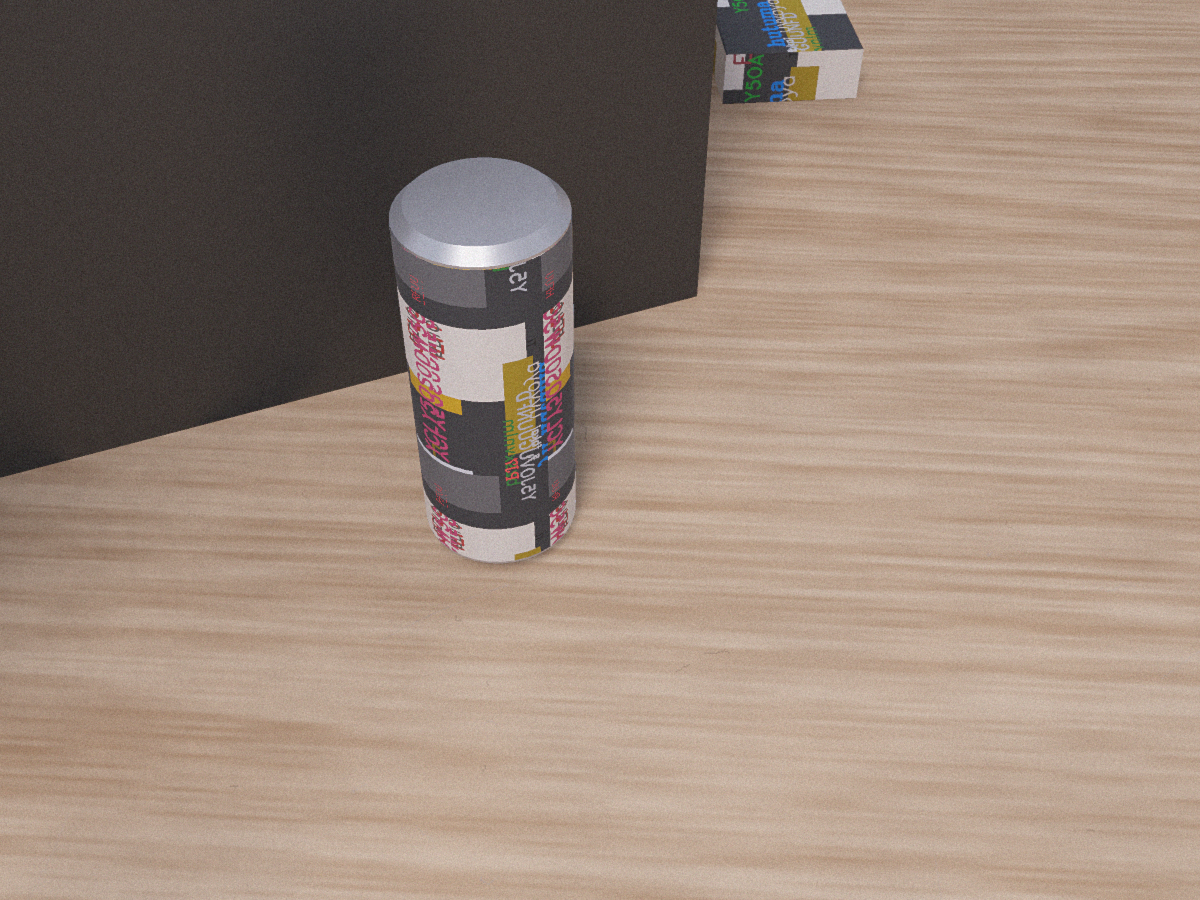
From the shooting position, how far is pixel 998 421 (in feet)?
1.684

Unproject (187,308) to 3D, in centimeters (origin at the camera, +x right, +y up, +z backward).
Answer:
(-14.7, 5.0, -47.3)

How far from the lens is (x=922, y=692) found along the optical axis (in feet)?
1.391

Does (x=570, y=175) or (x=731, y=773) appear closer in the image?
(x=731, y=773)

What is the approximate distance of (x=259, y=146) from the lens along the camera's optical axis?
1.451 ft

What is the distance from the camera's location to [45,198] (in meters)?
0.425

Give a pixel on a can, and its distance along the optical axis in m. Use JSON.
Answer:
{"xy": [490, 353], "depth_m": 0.390}

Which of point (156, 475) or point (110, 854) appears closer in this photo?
point (110, 854)

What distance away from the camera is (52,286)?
447 mm

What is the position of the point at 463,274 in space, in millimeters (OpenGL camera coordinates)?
(-38, 49, -369)

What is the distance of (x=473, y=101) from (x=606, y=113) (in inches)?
2.08

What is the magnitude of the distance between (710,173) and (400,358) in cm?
19.6

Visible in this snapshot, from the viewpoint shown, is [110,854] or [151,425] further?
[151,425]

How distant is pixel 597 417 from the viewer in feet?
1.686

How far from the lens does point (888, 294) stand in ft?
1.867

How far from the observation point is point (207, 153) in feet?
1.432

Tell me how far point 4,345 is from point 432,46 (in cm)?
17.8

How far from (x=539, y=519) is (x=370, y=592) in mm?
63
